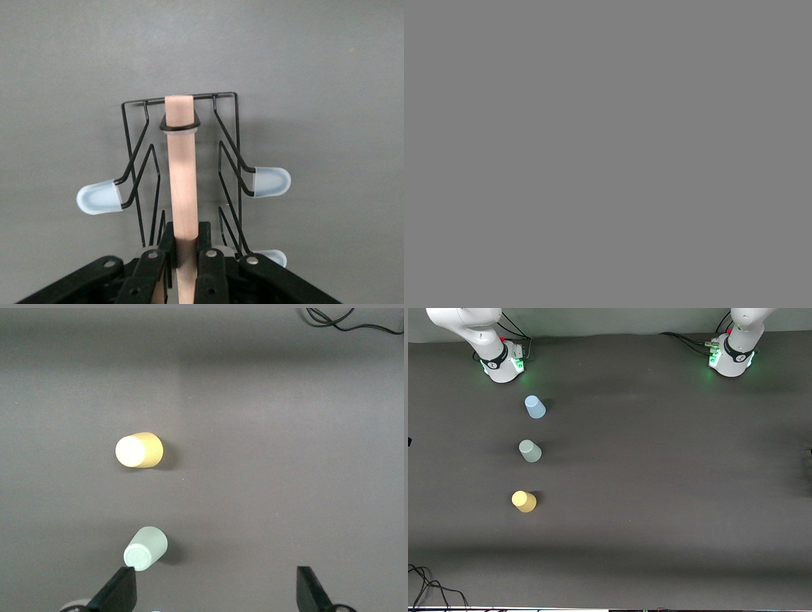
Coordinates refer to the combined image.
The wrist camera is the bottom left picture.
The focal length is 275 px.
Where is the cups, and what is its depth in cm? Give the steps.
Pixel: (147, 549)
Opposite edges: (132, 540), (159, 558)
Apparent size = √((159 - 132)² + (558 - 540)²) = 32 px
Real size ≈ 6.6 cm
Distance from the camera = focal length × real size / apparent size = 275 × 6.6 / 32 = 56.7 cm
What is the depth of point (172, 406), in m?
0.573
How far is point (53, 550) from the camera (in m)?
0.625
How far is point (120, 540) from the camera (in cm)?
61.7
